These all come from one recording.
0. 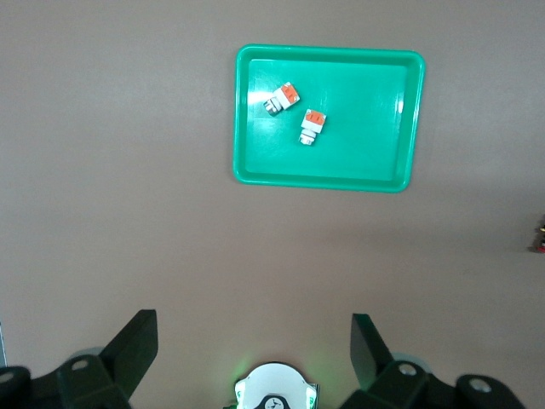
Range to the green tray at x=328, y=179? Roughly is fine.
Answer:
Close to 26in.
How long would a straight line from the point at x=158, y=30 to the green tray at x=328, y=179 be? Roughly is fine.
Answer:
Close to 17in.
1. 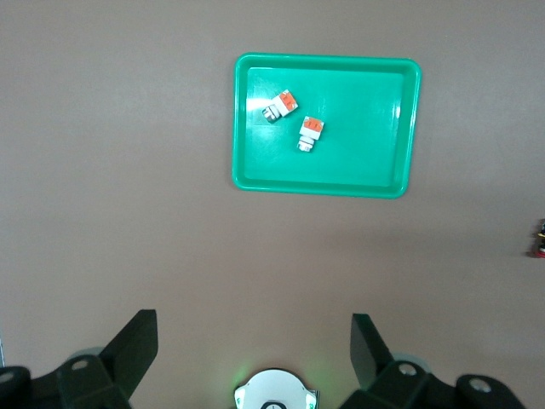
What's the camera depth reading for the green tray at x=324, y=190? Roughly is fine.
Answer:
Estimated at 25in.
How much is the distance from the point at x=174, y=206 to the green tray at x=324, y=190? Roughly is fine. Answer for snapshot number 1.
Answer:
Close to 12in.
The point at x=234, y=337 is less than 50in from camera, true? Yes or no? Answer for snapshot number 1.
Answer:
Yes.
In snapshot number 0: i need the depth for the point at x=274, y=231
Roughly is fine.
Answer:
The camera is 27in from the point at x=274, y=231.
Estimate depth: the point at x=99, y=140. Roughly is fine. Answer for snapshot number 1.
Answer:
Its depth is about 26in.
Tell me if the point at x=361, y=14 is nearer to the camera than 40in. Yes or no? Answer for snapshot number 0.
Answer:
Yes.
